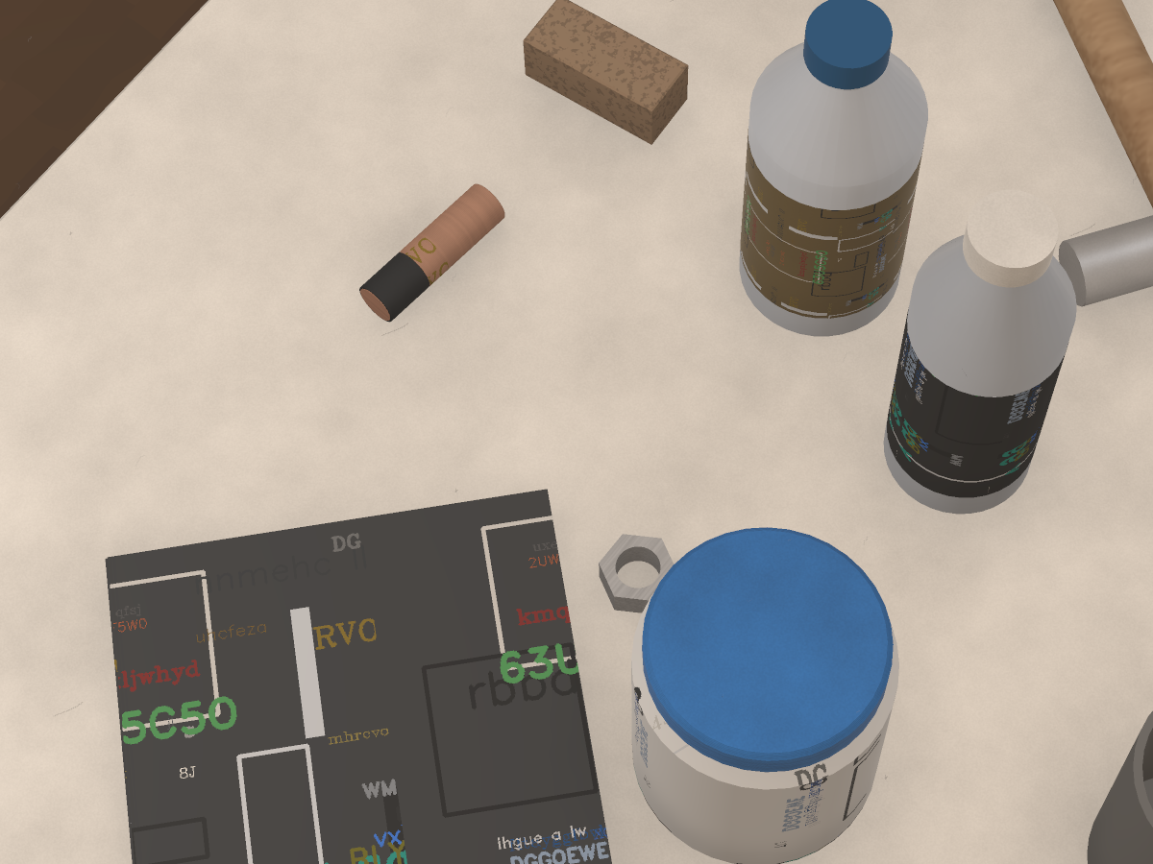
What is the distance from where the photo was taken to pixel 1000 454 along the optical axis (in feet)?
3.127

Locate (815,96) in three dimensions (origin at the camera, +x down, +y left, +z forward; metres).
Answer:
(-0.118, -0.084, 0.916)

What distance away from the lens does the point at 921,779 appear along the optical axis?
0.951 metres

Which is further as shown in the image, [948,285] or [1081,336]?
[1081,336]

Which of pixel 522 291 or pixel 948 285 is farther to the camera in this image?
pixel 522 291

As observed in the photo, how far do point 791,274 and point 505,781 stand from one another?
0.727ft

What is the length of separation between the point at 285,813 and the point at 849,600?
0.223 meters

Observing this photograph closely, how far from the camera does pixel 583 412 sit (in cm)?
102.0

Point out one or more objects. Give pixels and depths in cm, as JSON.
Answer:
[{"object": "battery", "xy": [432, 252], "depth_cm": 103.3}]

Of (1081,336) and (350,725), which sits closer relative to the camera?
(350,725)

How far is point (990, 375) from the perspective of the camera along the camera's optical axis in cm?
89.5

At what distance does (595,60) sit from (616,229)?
0.229ft

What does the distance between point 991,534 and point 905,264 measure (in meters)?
0.121

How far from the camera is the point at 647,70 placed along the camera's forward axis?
1.058 m

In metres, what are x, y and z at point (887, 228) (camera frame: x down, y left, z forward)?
(-0.075, -0.115, 0.971)

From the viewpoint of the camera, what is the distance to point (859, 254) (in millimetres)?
978

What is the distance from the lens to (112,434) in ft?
3.347

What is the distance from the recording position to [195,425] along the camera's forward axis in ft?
3.350
